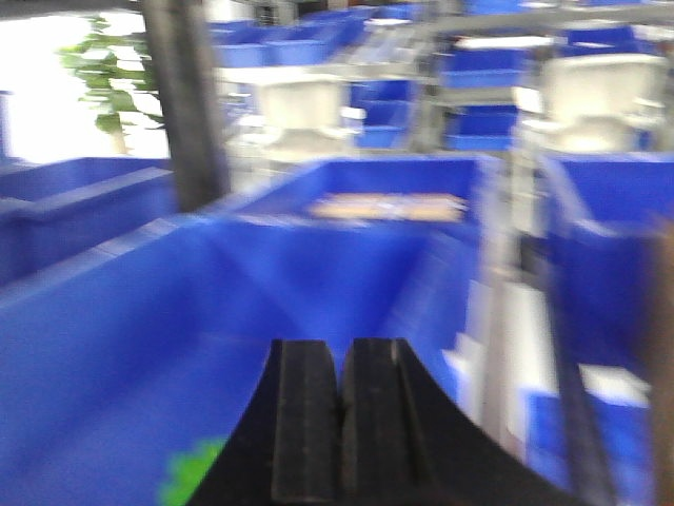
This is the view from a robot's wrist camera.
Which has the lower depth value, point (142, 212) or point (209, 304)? Closer: point (209, 304)
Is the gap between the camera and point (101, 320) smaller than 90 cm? yes
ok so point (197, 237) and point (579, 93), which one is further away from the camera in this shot Looks like point (579, 93).
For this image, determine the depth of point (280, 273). I'd estimate 60.7 cm.
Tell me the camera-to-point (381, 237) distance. Depth: 55.5 cm.
